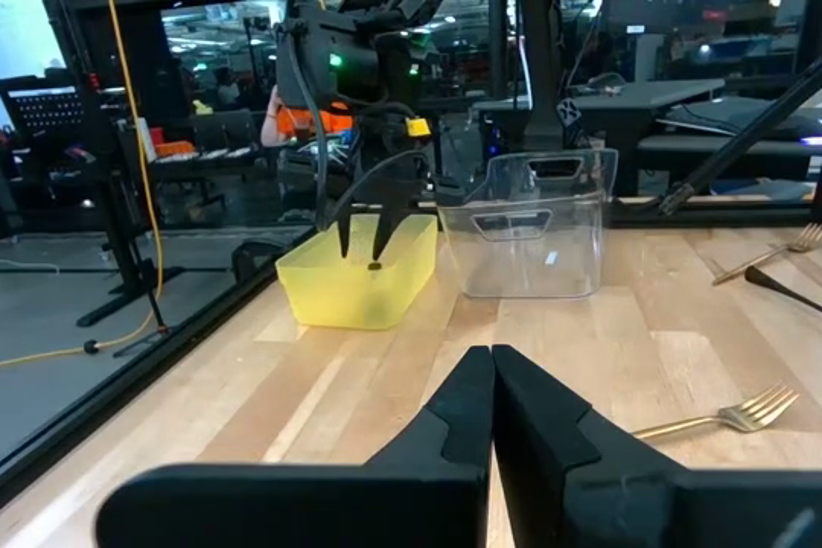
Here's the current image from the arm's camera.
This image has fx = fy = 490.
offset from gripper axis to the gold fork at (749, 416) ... right 0.199 meters / down 0.145 meters
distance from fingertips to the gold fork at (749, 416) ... 0.308 meters
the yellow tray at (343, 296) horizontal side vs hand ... left
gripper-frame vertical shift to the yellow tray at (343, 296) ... down 0.124 meters
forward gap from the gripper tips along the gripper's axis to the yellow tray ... 0.349 meters
